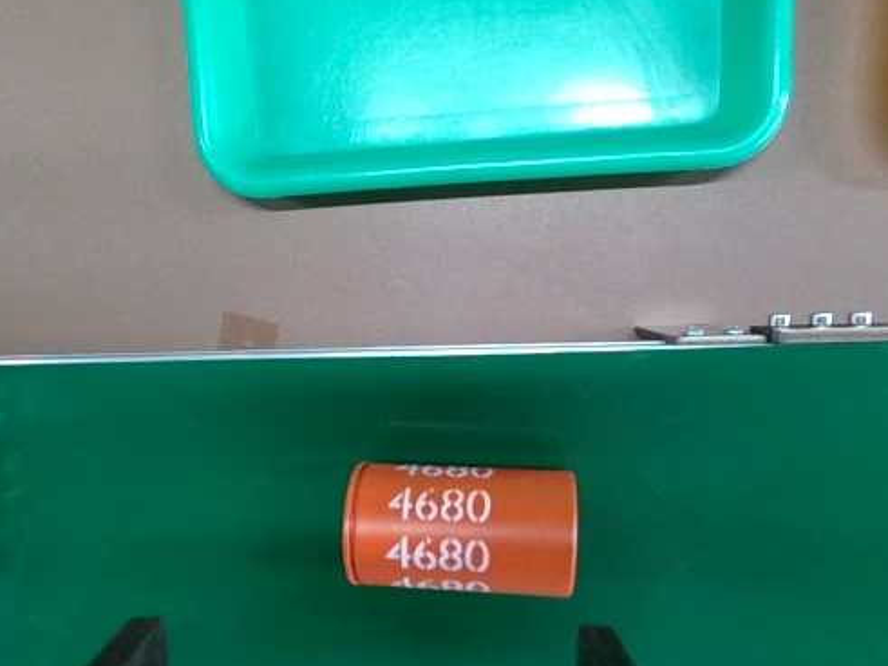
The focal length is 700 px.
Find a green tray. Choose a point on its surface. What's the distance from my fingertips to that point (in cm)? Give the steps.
Where the fingertips would meet: at (378, 641), depth ~ 16.4 cm
Green tray: at (353, 67), depth ~ 32.1 cm
Ahead = object depth - fingertip depth = 32.1 - 16.4 = 15.7 cm
Right of the fingertips ~ -2.2 cm
Down from the fingertips ~ -20.7 cm
Total distance = sqrt(ahead**2 + right**2 + down**2) = sqrt(15.7**2 + (-2.2)**2 + (-20.7)**2) = 26.1 cm
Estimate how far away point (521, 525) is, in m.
0.226
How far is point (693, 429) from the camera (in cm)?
26.0
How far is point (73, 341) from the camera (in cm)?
36.1
